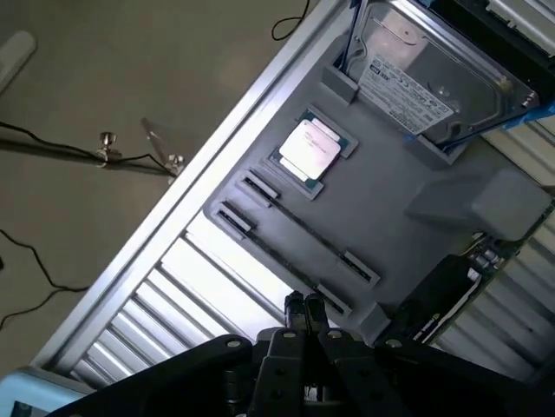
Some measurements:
Operator: does the camera sit more than 200cm from the surface at (219, 117)
Robot: No.
Operator: How far away does the surface at (68, 62) sit from the point where this was shot (cm)? Just the number.
Robot: 121.4
Operator: Is the surface at (131, 301) more than 10cm from where the picture was taken?
Robot: Yes.
Operator: Which is the more distant of the surface at (429, 354) and the surface at (352, 135)?
Robot: surface at (352, 135)
Operator: What is the true 3D distance from the surface at (131, 301) to the surface at (429, 354) (cm)? Just the number.
Robot: 29.9
Operator: What depth would a depth sensor at the camera report for the surface at (270, 256) (cm)? Just the number.
Robot: 29.3
Operator: Not the pixel distance, the real one: how far is the surface at (380, 212) from the surface at (352, 135) (cm)? Just the number.
Robot: 7.2
Operator: Give me the depth of the surface at (380, 212). (in cm) Just the number.
Robot: 30.1
